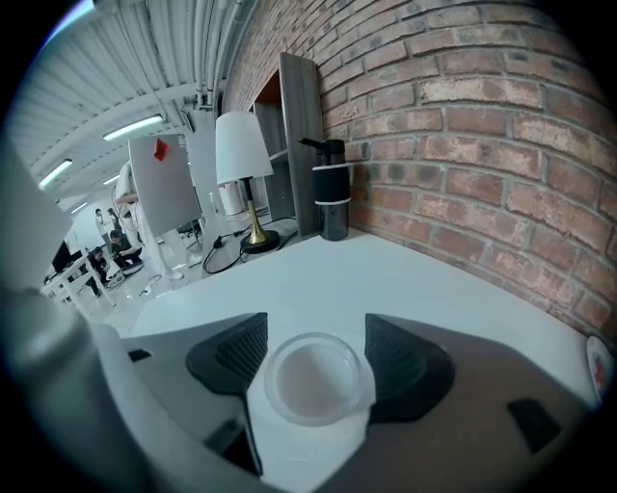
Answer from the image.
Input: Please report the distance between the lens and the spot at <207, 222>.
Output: 86.5 centimeters
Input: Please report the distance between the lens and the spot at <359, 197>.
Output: 40.1 centimeters
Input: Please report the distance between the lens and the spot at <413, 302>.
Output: 18.9 centimeters
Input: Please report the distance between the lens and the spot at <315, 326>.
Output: 18.1 centimeters
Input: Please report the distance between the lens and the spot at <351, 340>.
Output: 15.6 centimeters
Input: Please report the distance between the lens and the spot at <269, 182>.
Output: 60.7 centimeters
